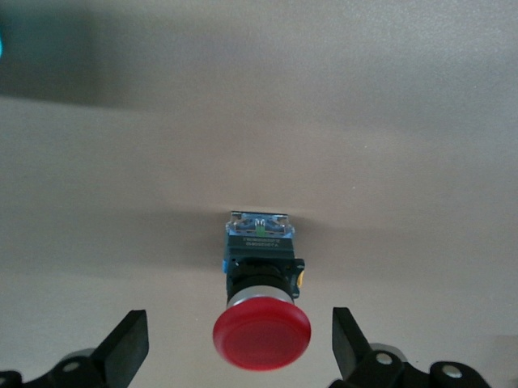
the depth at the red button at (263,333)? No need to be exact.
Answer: 13 cm
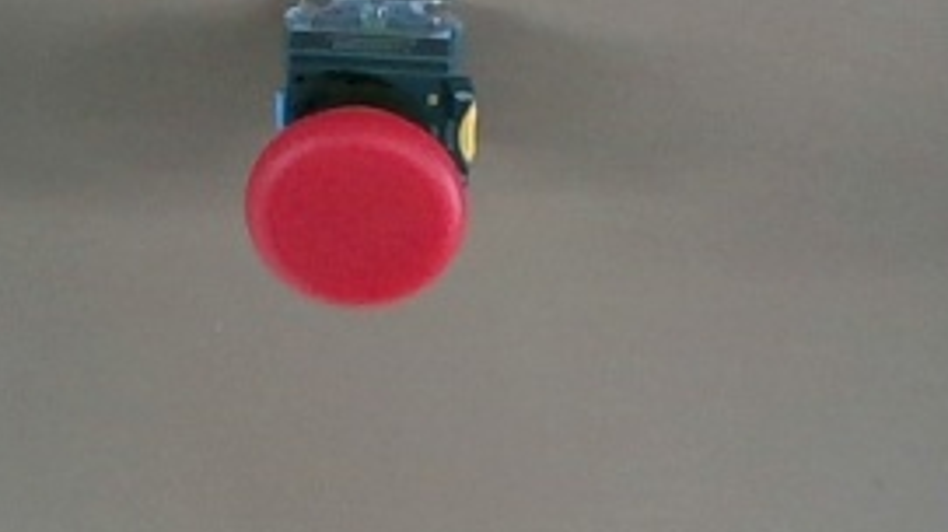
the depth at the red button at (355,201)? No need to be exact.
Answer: 24 cm
